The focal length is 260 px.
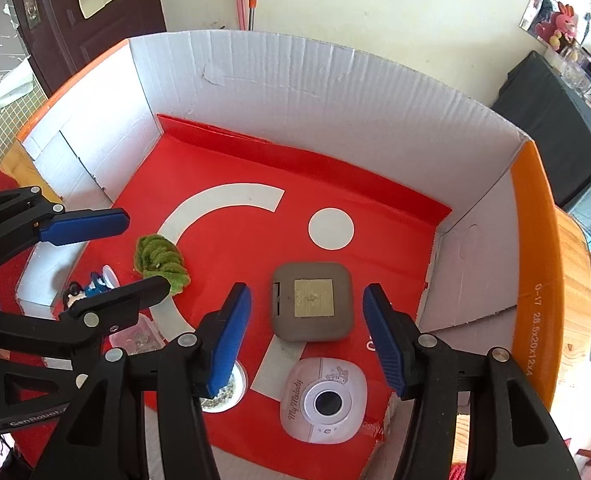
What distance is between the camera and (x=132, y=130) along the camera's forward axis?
0.589 feet

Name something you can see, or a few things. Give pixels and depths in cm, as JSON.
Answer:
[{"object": "grey-brown square case", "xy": [311, 299], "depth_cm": 14.5}]

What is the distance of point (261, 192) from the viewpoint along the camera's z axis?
0.193 m

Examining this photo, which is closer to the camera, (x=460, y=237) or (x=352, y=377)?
(x=352, y=377)

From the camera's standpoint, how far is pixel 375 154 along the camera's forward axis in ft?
0.505

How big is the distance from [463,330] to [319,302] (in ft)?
0.270

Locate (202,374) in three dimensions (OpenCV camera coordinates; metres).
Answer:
(-0.027, 0.040, 0.066)

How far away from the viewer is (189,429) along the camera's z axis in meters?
0.045

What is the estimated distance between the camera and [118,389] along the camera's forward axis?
0.050 meters

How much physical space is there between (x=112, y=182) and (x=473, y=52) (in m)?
1.204

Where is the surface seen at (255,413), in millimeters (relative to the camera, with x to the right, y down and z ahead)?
(-25, 105, 131)

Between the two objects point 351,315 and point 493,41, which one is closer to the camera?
point 351,315

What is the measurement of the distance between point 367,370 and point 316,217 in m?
0.110

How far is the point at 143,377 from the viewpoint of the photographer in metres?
0.062

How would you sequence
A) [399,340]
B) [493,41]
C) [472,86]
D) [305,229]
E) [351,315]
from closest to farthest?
[399,340] → [351,315] → [305,229] → [493,41] → [472,86]

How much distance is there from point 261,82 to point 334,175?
0.083 meters

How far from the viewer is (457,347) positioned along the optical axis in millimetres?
110

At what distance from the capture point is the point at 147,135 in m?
0.199
